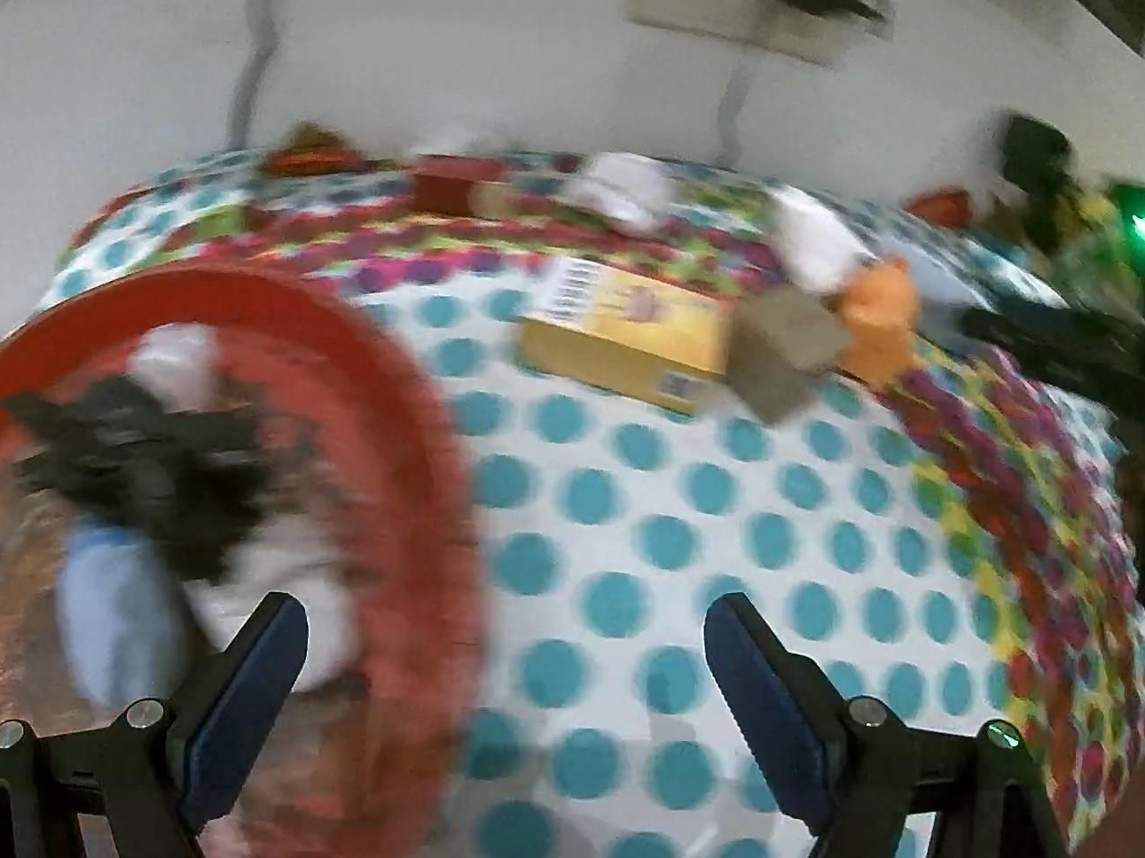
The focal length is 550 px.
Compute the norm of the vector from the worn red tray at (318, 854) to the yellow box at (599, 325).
roughly 22.5 cm
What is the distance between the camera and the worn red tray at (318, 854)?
roughly 13.0 cm
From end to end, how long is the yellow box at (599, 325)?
roughly 8.6 cm
